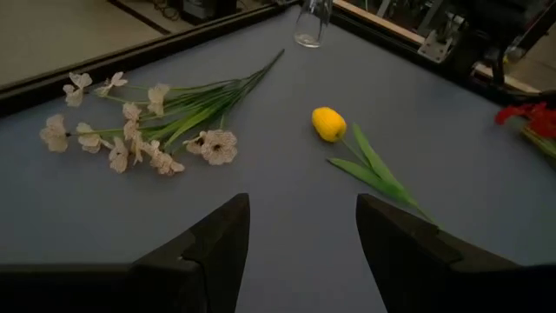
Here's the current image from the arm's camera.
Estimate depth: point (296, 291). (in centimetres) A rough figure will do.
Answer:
Point (296, 291) sits about 22 cm away.
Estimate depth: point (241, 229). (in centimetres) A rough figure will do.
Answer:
Point (241, 229) sits about 9 cm away.
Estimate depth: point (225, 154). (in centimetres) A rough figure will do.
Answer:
Point (225, 154) sits about 29 cm away.
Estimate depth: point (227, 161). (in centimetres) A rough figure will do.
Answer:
Point (227, 161) sits about 29 cm away.
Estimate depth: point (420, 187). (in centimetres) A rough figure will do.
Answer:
Point (420, 187) sits about 33 cm away.
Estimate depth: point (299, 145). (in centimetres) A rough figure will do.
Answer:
Point (299, 145) sits about 34 cm away.
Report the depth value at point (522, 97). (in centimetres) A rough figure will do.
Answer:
I'd estimate 52 cm.
